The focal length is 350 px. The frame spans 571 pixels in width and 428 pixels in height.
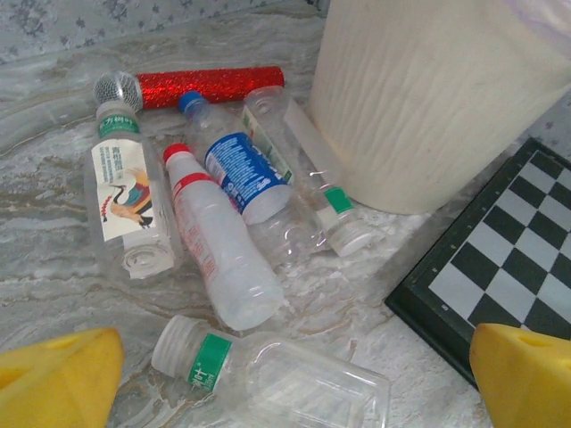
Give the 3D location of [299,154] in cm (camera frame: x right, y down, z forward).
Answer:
(1.0, -6.2, 36.2)

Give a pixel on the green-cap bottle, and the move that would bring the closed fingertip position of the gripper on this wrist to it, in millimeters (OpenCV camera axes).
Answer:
[126, 191], offset (-133, -54, 189)

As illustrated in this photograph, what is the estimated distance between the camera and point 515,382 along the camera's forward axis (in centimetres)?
7.6

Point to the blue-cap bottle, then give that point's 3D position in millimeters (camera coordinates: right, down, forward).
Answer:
[234,164], at (-53, -48, 333)

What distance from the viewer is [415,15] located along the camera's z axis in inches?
9.40

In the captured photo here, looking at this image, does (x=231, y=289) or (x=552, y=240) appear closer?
(x=231, y=289)

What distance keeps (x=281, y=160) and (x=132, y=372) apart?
22.6cm

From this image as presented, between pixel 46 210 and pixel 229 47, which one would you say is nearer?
pixel 46 210

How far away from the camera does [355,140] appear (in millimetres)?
345

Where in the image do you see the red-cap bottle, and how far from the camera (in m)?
(215, 245), 0.278 m

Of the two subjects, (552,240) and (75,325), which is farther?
(552,240)

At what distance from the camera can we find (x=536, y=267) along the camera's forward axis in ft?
1.16

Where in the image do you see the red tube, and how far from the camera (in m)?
(210, 82), 0.428 m

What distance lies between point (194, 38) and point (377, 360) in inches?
20.48

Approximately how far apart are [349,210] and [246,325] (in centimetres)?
14.3

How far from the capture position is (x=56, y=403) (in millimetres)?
70

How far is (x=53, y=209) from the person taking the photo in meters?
0.33

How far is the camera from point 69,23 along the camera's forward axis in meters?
0.47

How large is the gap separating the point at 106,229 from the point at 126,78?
0.685 ft

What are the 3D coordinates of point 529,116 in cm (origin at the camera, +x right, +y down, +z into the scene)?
(19.5, -8.0, 28.2)

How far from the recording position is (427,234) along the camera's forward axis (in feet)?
1.32

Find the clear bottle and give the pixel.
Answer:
(308, 191)
